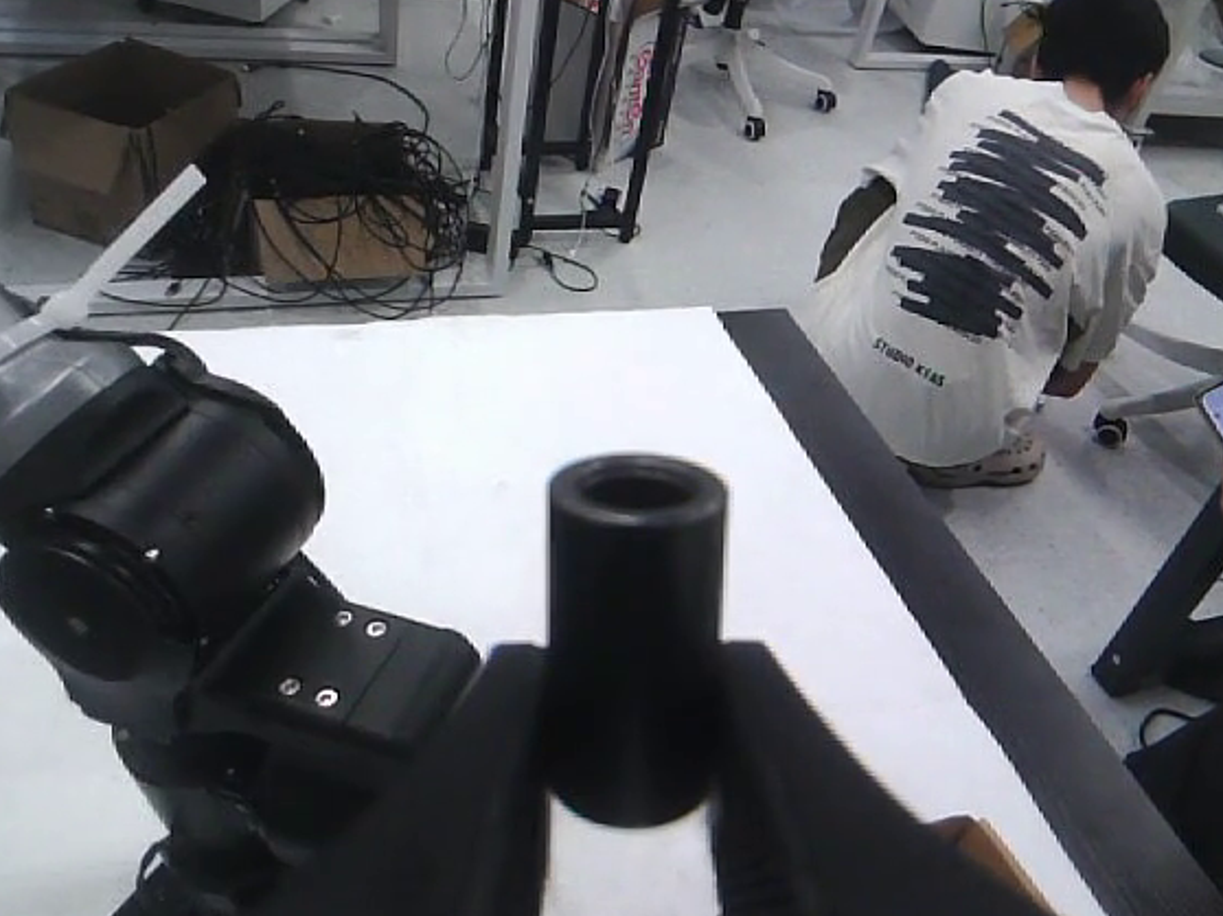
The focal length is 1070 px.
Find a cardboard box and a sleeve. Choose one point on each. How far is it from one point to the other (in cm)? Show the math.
Cardboard box: at (106, 126), depth ~ 190.8 cm
Sleeve: at (1114, 279), depth ~ 162.4 cm
Gap across the image ~ 167.6 cm
Depth gap = 190.8 - 162.4 = 28.4 cm
Total distance = sqrt(gap across the image**2 + depth gap**2) = sqrt(167.6**2 + 28.4**2) = 170.0 cm
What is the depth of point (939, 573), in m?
0.726
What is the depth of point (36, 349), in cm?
29.2
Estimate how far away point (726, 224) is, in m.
2.521
